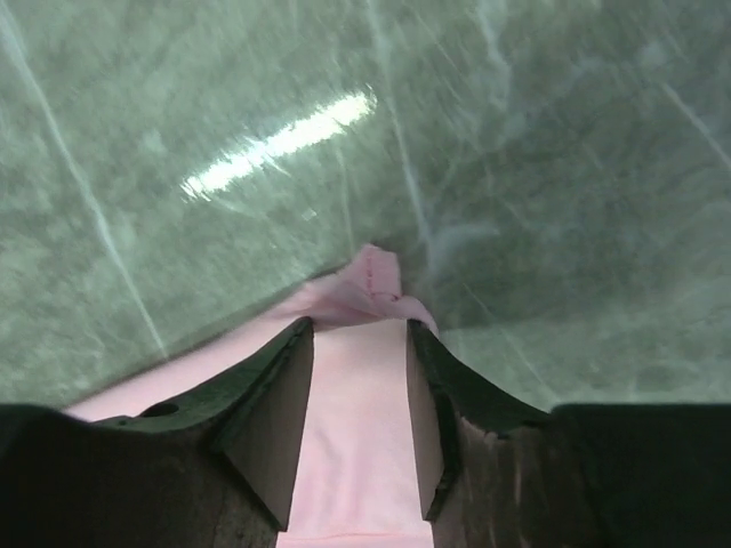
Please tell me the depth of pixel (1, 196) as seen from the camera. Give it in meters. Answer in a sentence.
The estimated depth of pixel (1, 196) from the camera is 0.166m.
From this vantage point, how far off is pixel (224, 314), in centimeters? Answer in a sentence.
The camera is separated from pixel (224, 314) by 17.0cm.
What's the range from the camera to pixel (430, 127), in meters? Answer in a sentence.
Along the camera's viewing axis, pixel (430, 127) is 0.121m out.
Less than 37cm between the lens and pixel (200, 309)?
Yep
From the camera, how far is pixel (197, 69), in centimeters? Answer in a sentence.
Measured from the camera, pixel (197, 69) is 12.7cm away.
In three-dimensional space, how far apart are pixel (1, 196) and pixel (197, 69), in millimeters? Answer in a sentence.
The direct distance between pixel (1, 196) and pixel (197, 69) works out to 102mm.
